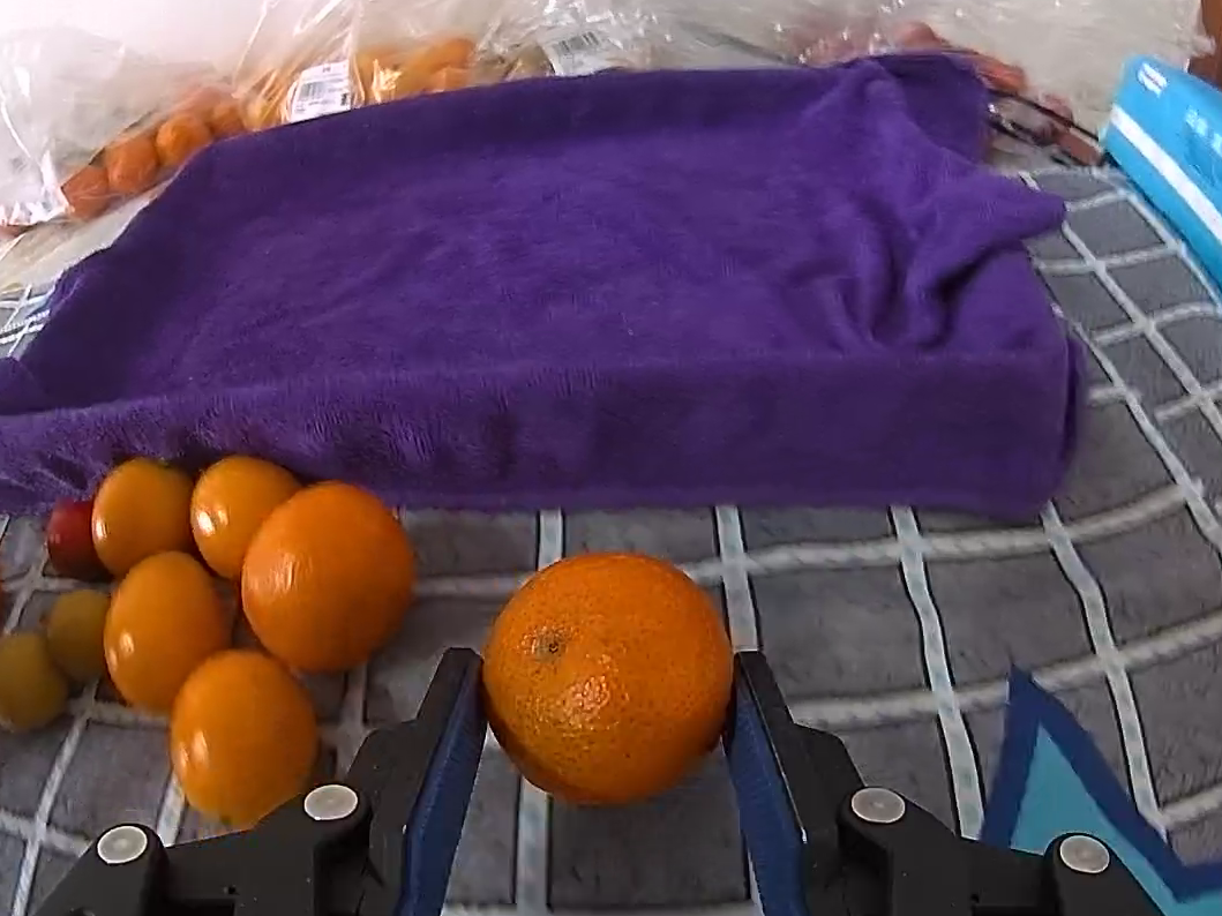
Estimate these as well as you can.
**Question:** With the gripper camera view in mind, would the larger orange at (606, 659) be wider than 60 millimeters?
a: No
b: Yes
**Answer:** a

**Question:** Where is the larger orange at (606, 659) relative to the small red tomato at (68, 528) in the image, left or right?
a: right
b: left
**Answer:** a

**Question:** hey, quick one: if someone slid the larger orange at (606, 659) over to the small red tomato at (68, 528), would it be getting closer to the camera or farther from it?
a: closer
b: farther
**Answer:** b

**Question:** To get the larger orange at (606, 659) onto the purple towel at (613, 288), is the required image direction down or up?
a: down
b: up
**Answer:** b

**Question:** Using the purple towel at (613, 288) as the baseline, is the larger orange at (606, 659) farther from the camera or closer to it?
a: farther
b: closer
**Answer:** b

**Question:** left or right: which way does the purple towel at (613, 288) go to reach the small red tomato at (68, 528)?
a: left
b: right
**Answer:** a

**Question:** To drag the purple towel at (613, 288) across to the small red tomato at (68, 528), does it go up or down in the image?
a: up
b: down
**Answer:** b

